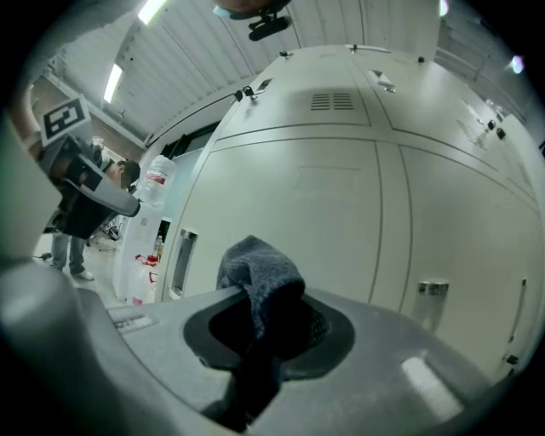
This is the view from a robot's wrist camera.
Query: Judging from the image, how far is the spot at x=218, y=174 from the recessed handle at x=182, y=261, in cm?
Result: It's about 14 cm.
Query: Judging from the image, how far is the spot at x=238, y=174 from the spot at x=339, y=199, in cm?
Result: It's about 13 cm.
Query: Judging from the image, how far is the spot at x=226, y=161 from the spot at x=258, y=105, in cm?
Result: It's about 16 cm.
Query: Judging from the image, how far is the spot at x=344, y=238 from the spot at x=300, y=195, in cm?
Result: It's about 6 cm.
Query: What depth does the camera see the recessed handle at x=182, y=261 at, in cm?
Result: It's about 16 cm away.
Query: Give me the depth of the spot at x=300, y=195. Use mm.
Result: The camera is 127 mm from the spot at x=300, y=195.
